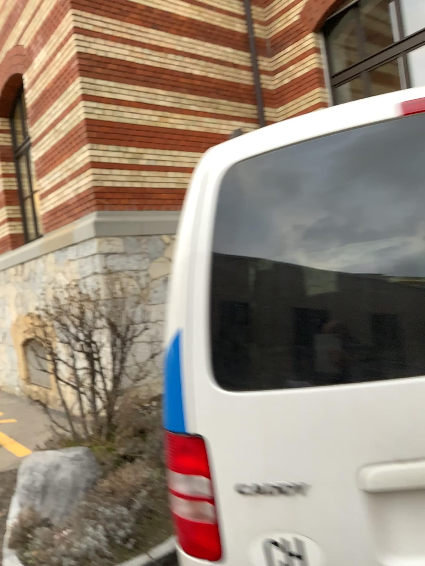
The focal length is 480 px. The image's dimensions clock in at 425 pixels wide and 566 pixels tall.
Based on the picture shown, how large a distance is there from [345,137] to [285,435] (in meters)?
0.71

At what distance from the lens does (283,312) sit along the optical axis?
3.56 feet

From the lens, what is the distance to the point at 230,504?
1096 mm

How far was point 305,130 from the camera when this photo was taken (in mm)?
1172

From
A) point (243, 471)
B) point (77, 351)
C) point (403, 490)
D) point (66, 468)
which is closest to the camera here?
point (403, 490)

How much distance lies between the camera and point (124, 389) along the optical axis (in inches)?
164

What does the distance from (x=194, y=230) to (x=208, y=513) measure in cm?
69

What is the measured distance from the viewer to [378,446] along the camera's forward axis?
99 centimetres

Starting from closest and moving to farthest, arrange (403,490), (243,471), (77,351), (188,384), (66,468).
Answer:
(403,490) < (243,471) < (188,384) < (66,468) < (77,351)

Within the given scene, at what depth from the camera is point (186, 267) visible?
1.21 metres

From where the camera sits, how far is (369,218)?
1071 millimetres

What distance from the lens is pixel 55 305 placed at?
363 centimetres

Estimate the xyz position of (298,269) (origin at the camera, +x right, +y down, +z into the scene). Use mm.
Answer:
(199, -16, 1085)

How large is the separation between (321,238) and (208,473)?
61 centimetres

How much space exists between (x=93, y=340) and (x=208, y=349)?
273cm

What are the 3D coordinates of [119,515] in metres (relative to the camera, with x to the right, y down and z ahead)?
(-0.53, 1.38, 2.75)

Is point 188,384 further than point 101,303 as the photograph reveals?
No

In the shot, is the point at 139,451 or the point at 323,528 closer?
the point at 323,528

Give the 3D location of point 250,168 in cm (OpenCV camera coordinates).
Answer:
(10, -27, 120)

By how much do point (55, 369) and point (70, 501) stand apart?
1121 mm

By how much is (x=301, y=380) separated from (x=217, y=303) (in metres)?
0.26

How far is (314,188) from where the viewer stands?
3.68 ft

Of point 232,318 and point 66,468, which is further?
point 66,468
